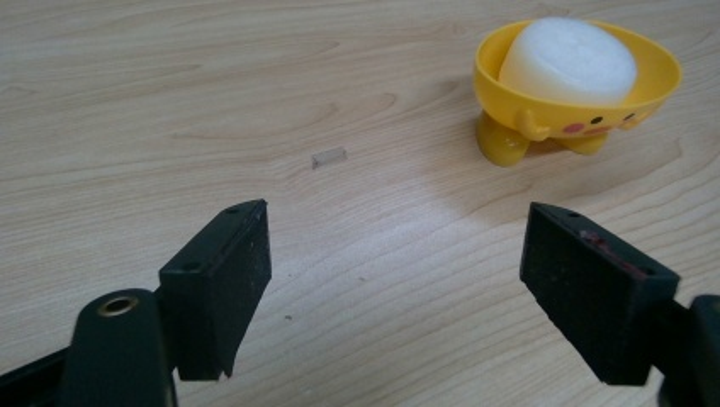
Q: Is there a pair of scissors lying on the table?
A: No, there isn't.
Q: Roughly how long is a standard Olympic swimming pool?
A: A standard Olympic swimming pool is 50 metres long.
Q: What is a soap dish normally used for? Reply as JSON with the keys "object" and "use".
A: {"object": "soap dish", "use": "holding a bar of soap"}
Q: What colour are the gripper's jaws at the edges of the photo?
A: The gripper's jaws are black.
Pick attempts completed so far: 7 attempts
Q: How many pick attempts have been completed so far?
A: 7 pick attempts have been completed so far.
Q: Give the 3D distance separating the white foam-like puck at (x=569, y=58) and the yellow bowl at (x=506, y=107). Tell me briefly.
A: Somewhere around 3.9 cm.
